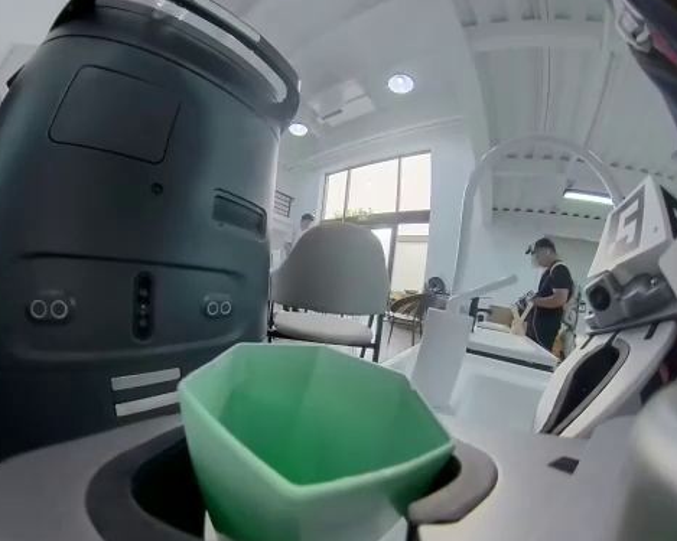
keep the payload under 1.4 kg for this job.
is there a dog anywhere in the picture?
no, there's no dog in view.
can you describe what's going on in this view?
a green faceted cup sits up close between the dark gripper jaws, with a big dark machine standing to the left. behind it there's a grey chair, a tall window and a bright white room. a person in a dark cap and dark shirt is standing over on the right.
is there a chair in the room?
yes, there's a grey chair in front of the window.
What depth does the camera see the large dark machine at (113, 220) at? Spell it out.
Eighteen centimetres.
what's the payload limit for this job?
1.4 kg
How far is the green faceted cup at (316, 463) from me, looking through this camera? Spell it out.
Nine centimetres.
